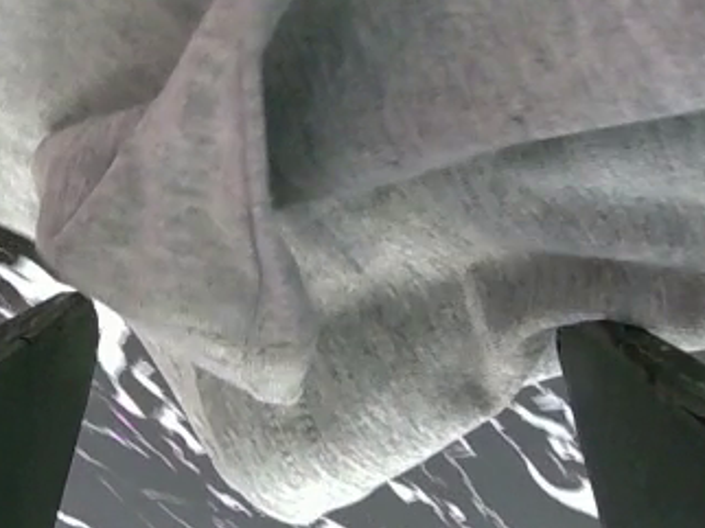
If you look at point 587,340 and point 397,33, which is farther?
point 587,340

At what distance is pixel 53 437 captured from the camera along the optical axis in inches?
5.11

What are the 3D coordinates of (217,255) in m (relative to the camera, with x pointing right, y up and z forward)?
(-0.019, 0.001, 0.121)

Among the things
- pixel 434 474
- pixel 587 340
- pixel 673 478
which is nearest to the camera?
pixel 673 478

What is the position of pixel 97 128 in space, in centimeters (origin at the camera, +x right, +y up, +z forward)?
(-4.0, 2.1, 13.2)

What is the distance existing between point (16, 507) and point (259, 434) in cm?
4.5

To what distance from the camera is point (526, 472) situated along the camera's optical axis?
7.62 inches

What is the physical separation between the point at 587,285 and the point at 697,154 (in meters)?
0.027

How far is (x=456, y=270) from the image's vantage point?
13.4 centimetres

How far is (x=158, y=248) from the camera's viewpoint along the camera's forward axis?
0.404ft

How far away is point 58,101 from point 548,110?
0.255 ft

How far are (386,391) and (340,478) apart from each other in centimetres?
2.0

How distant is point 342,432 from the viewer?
14.5 centimetres

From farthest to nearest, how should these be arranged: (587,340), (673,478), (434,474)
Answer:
(434,474), (587,340), (673,478)

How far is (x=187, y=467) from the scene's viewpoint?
0.252 m

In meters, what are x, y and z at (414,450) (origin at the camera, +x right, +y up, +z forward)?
(0.010, -0.031, 0.146)

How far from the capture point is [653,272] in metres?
0.125

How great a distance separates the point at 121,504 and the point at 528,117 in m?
0.227

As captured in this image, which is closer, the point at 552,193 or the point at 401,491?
the point at 552,193

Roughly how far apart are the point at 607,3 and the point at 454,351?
0.060 meters

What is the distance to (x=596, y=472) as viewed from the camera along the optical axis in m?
0.135

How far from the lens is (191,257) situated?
0.401 feet
